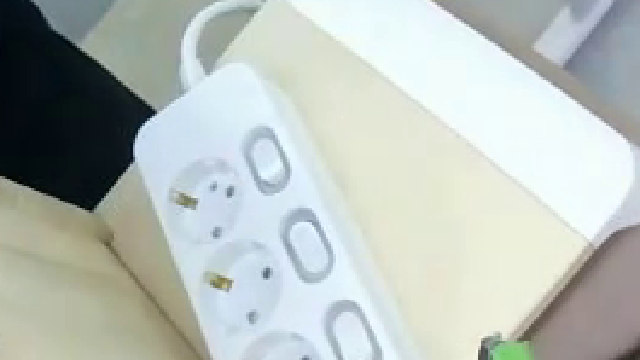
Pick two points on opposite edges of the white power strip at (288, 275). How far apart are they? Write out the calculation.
Real size ≈ 7.5 cm
Edge pixels: (198, 321), (359, 239)
Size in pixels = sqrt((359 - 198)^2 + (321 - 239)^2) = 181 px
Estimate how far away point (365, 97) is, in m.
0.385
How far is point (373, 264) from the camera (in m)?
0.339
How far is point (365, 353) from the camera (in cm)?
30.8
